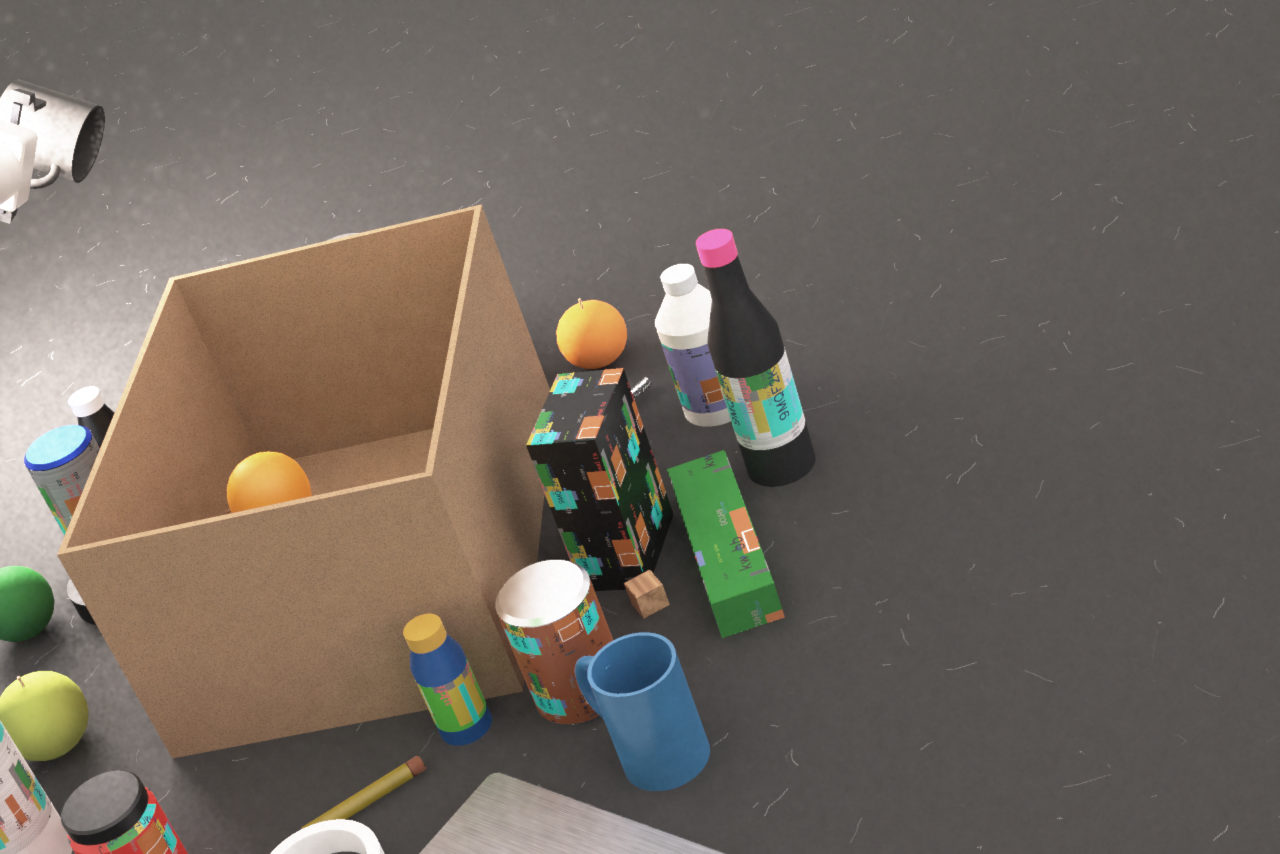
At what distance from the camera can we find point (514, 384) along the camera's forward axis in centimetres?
181.7

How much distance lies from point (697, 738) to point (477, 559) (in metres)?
0.224

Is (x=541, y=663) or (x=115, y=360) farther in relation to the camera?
(x=115, y=360)

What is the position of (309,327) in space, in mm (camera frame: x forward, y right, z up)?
(1910, -305, 92)

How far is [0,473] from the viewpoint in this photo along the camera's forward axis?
2139 mm

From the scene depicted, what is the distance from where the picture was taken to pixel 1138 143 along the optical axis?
2042 mm

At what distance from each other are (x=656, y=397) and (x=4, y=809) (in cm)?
68.5

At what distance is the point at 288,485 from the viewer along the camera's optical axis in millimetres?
1712

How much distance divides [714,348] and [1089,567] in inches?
13.77

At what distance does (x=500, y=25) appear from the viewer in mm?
2726

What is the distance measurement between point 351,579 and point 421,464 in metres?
0.367

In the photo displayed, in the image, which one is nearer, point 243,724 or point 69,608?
point 243,724

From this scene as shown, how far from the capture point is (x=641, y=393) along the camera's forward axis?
1.922m

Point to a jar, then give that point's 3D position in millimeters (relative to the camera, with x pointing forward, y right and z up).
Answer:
(117,818), at (1491, -376, -282)

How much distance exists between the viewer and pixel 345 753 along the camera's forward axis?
64.26 inches

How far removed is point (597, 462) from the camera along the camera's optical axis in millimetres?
1620

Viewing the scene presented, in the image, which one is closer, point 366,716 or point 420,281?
point 366,716

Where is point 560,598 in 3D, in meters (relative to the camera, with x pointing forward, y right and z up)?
(1.534, -0.059, -0.127)

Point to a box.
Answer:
(725, 545)
